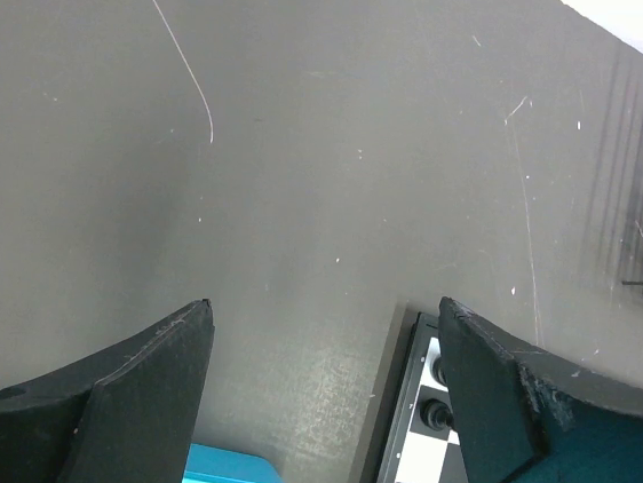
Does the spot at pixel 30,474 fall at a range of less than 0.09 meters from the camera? Yes
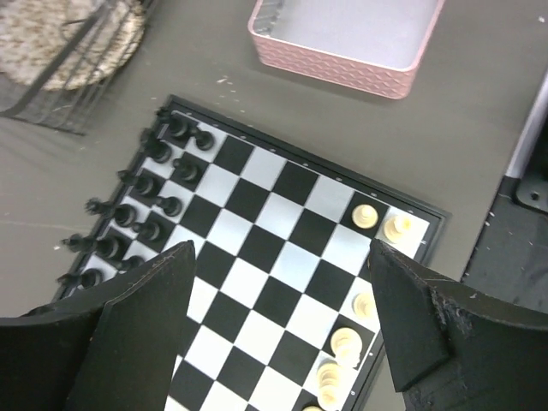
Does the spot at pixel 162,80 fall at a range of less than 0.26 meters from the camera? No
